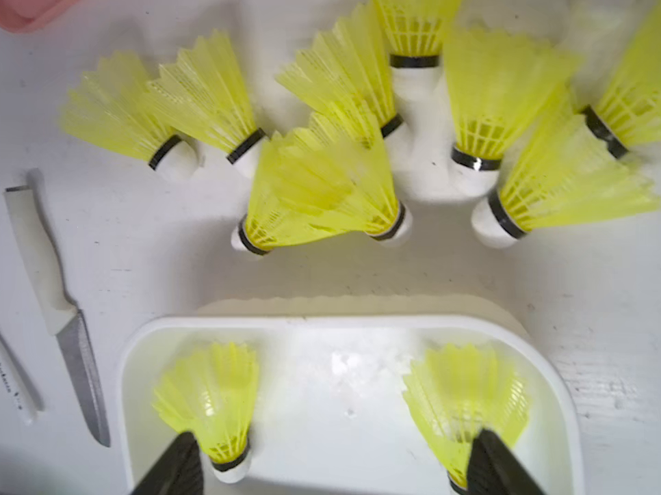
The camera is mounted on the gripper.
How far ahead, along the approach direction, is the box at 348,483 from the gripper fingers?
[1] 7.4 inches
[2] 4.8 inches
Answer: [2] 4.8 inches
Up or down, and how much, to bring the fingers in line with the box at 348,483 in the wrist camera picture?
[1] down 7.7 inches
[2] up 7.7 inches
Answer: [1] down 7.7 inches
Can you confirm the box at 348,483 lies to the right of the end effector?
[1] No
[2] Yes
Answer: [2] Yes
